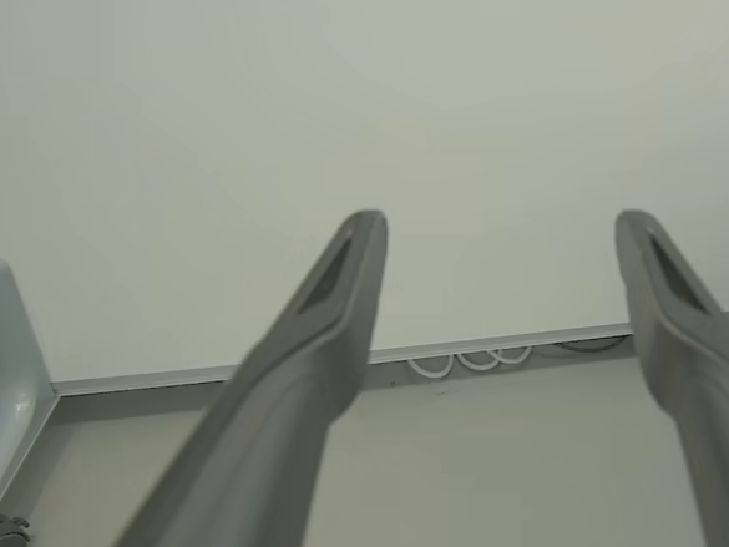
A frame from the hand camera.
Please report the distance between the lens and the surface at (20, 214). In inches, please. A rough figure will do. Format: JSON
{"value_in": 26}

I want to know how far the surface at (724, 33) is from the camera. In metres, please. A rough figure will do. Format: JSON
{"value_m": 0.56}

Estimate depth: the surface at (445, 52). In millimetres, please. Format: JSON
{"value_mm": 579}

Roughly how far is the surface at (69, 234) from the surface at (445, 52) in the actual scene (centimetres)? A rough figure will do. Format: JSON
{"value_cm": 41}

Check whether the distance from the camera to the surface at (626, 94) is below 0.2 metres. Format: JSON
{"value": false}

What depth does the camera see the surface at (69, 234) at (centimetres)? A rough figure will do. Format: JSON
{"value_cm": 68}

